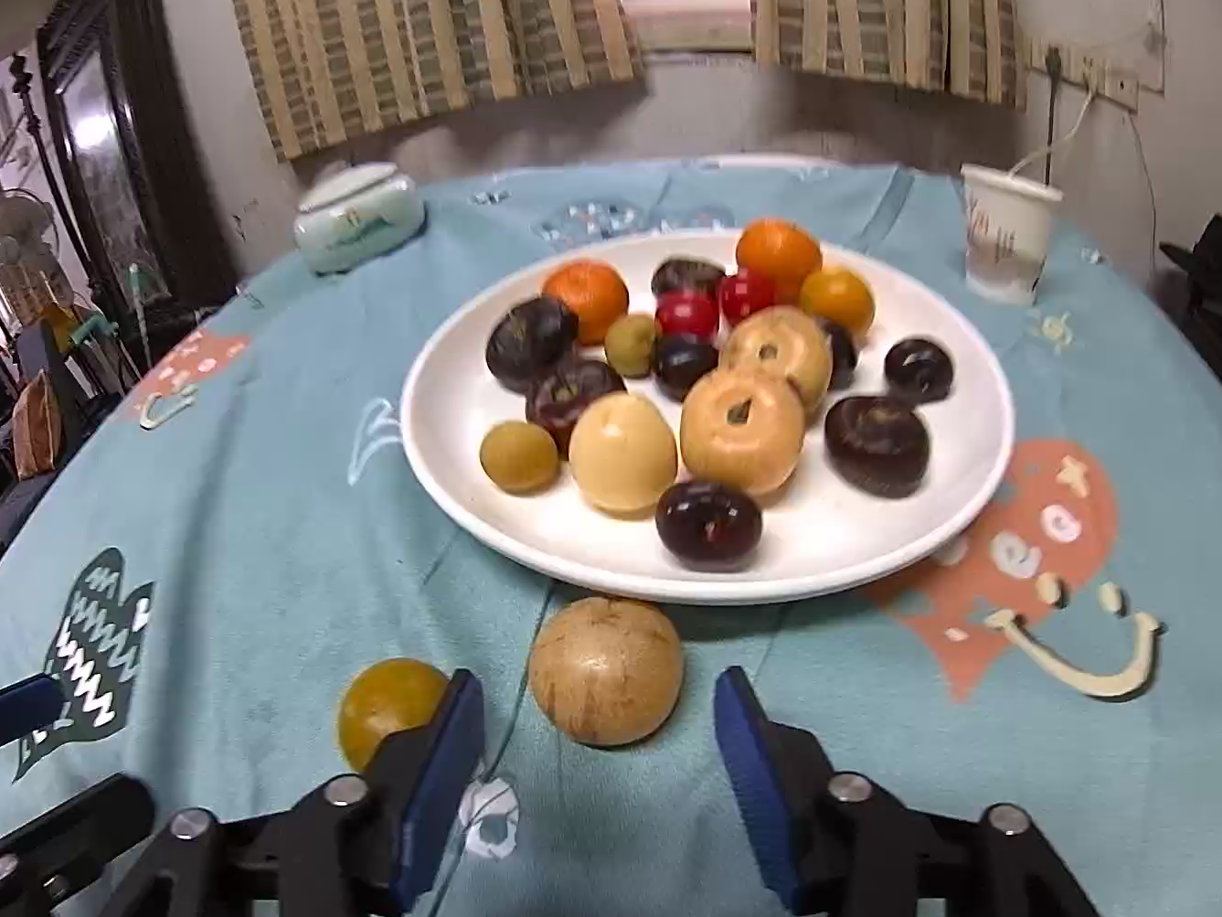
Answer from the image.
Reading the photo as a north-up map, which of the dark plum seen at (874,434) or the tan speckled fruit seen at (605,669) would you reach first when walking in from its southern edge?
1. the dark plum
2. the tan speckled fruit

2

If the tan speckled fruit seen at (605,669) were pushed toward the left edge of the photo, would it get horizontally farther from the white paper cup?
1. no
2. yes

2

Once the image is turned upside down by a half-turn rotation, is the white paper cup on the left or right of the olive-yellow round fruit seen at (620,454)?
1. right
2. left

2

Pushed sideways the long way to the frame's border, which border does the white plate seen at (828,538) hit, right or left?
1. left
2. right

1

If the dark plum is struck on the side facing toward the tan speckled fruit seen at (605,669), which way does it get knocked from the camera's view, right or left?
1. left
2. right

2

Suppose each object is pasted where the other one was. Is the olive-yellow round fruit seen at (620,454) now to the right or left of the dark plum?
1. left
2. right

2

